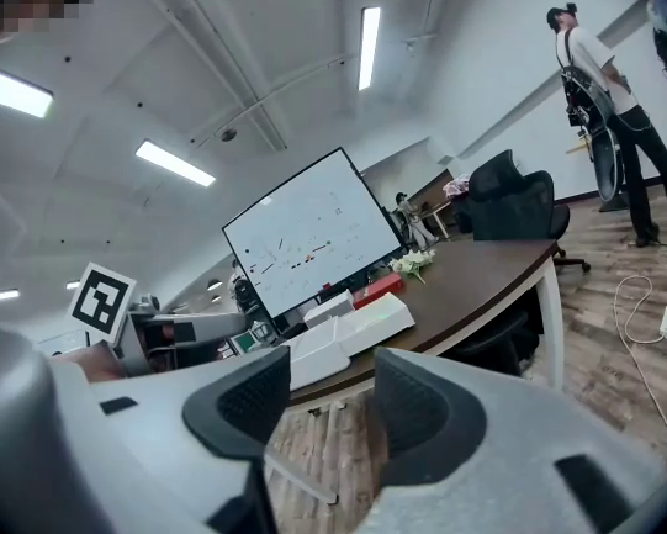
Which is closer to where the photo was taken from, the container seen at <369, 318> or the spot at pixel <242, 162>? the container seen at <369, 318>
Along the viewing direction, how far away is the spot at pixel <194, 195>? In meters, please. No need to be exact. 3.24 m
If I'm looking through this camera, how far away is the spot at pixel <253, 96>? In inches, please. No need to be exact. 74 in
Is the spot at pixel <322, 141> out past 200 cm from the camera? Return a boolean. true
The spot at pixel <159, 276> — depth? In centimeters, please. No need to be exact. 353 cm
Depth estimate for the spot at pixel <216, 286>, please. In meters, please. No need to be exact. 4.21 m
